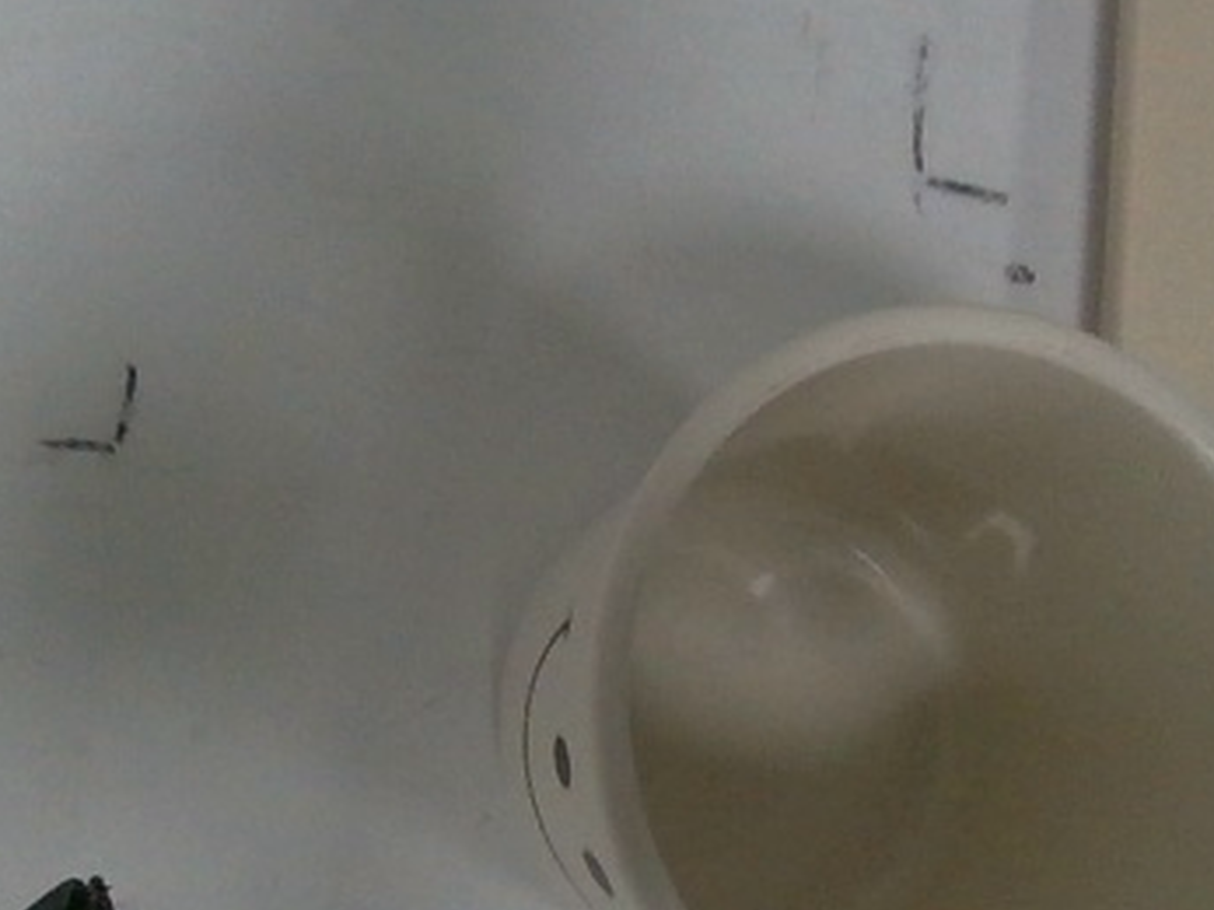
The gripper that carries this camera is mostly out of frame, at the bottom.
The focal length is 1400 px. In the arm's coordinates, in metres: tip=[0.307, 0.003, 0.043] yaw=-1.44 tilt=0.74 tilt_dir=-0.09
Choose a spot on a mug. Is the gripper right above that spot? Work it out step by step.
Mug: pixel (956, 719)
Going straight down, the gripper lands at: (414, 876)
Error right in the picture ≈ 0.094 m
Error up in the picture ≈ 0.029 m
Picture right, in the arm's axes = (cos(yaw), sin(yaw)) = (cos(-1.44), sin(-1.44)) = (0.130, -0.991)
Picture up, in the arm's axes = (-sin(yaw), cos(yaw)) = (0.991, 0.130)
Move = error right × picture right + error up × picture up = 0.094 × (0.130, -0.991) + 0.029 × (0.991, 0.130) = (0.041, -0.089) m
Target = tip + move = (0.307, 0.003) + (0.041, -0.089) = (0.348, -0.086) m
Length of the move = √(0.041² + (-0.089)²) = 0.098 m
Lined up (within 0.02 m)? 0.098 ≥ 0.02, so no
